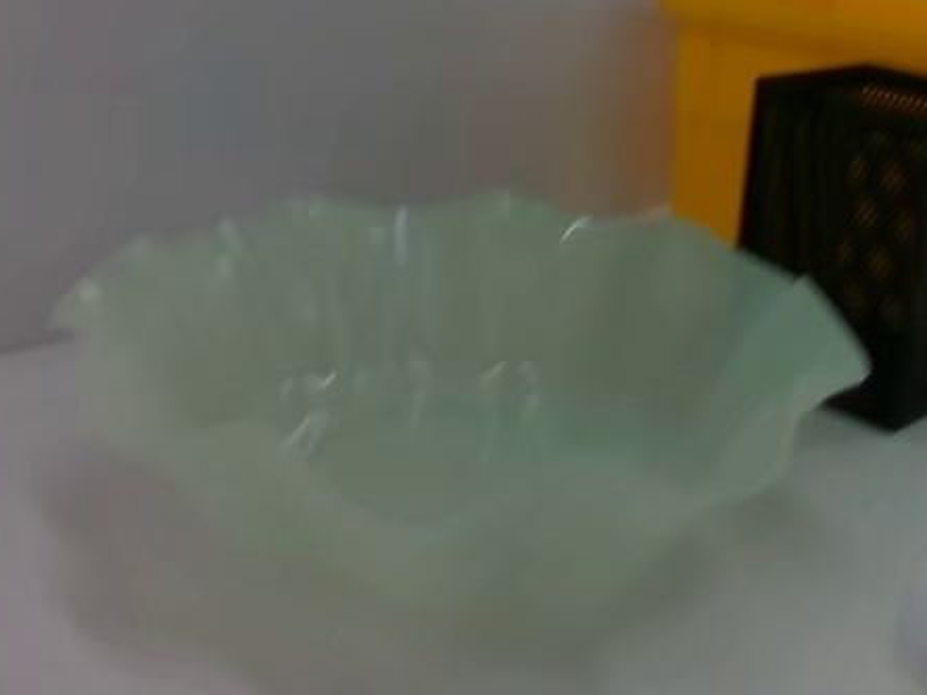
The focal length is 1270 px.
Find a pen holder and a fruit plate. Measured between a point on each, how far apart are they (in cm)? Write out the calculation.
Pen holder: at (890, 236), depth: about 41.2 cm
Fruit plate: at (454, 385), depth: about 43.2 cm
Difference across the image: about 15.2 cm
Depth difference = 43.2 - 41.2 = 2.0 cm
Total distance = sqrt(difference across the image^2 + depth difference^2) = sqrt(15.2^2 + 2.0^2) = 15.3 cm
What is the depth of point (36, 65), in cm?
43.4
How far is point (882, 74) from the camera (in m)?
0.48
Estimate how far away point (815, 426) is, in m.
0.43
